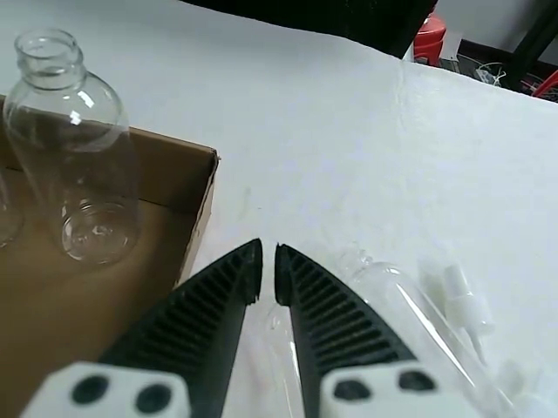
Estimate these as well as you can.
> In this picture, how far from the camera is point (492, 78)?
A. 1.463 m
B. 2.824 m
A.
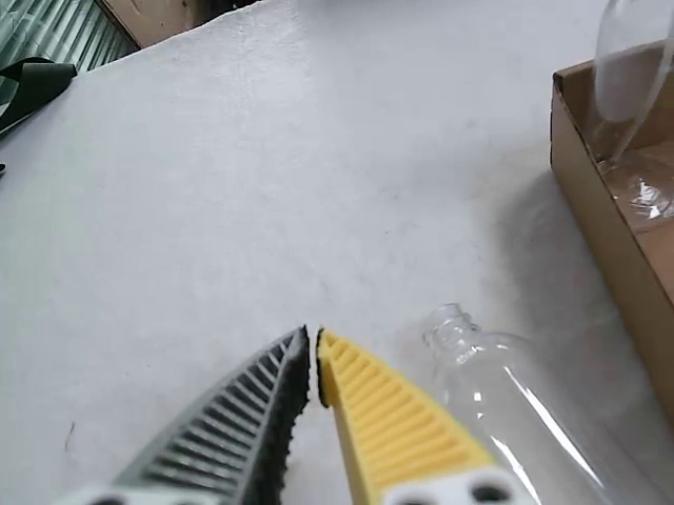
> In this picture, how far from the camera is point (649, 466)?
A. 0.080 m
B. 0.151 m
B.
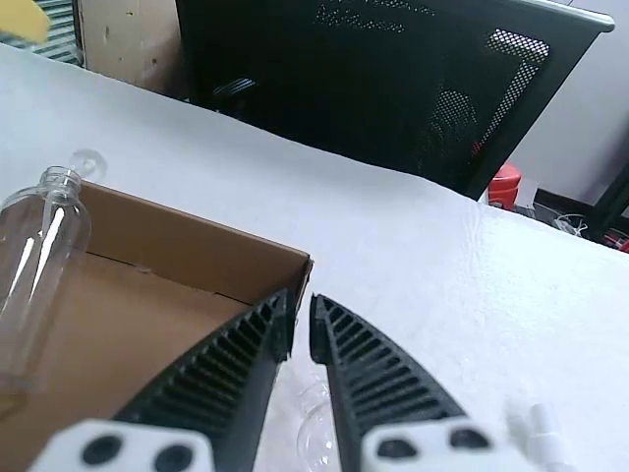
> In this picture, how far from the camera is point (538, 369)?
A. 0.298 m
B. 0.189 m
A.
